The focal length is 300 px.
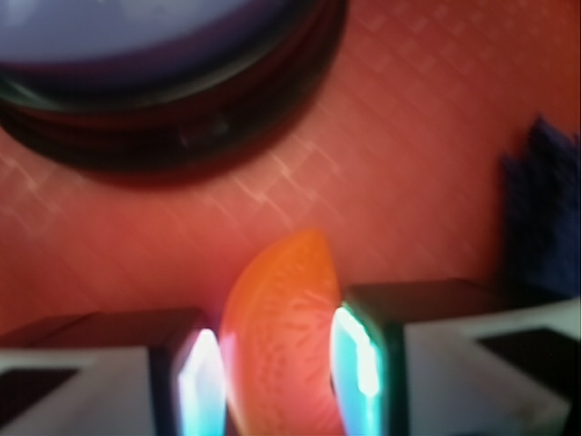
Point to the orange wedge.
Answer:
(283,337)

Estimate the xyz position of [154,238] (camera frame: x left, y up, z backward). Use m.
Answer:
(0.027, -0.004, -0.065)

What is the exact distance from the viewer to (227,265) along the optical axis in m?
0.065

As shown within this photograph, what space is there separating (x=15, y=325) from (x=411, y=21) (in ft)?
0.394

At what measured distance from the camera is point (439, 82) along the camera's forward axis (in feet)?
0.240

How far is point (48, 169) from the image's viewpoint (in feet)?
0.210

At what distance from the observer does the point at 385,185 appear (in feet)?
0.228

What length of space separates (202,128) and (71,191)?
0.035 metres

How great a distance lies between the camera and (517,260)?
64mm

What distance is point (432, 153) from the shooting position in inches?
2.80

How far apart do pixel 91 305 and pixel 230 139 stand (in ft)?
0.152

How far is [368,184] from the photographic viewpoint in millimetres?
69

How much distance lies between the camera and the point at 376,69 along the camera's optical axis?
72mm

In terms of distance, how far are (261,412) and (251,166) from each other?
0.049m

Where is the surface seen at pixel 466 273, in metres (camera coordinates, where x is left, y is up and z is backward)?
(-0.046, -0.012, -0.070)
